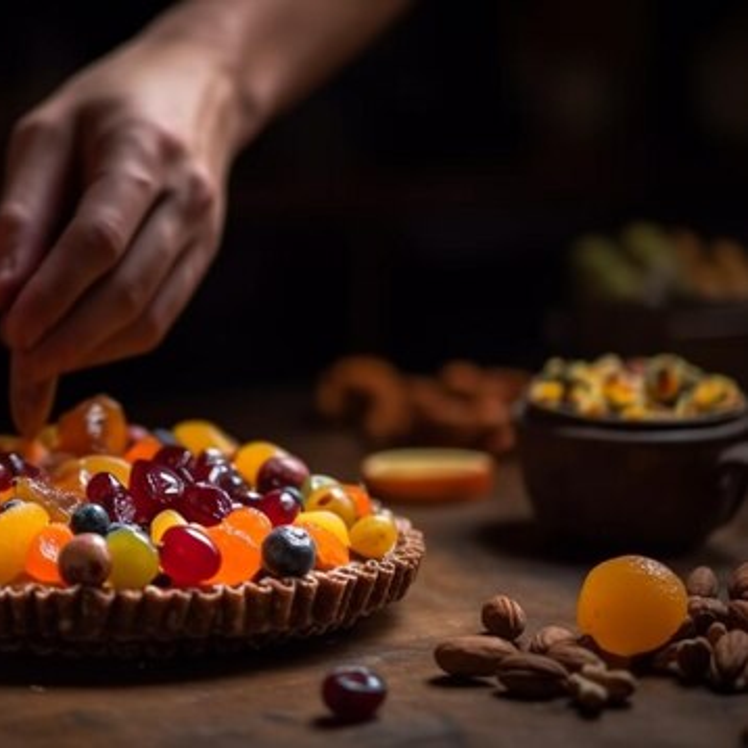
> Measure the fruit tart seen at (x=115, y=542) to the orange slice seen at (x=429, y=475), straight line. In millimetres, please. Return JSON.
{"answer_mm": 323}
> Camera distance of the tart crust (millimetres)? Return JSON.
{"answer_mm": 923}
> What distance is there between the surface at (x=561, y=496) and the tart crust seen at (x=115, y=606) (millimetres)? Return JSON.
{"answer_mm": 276}
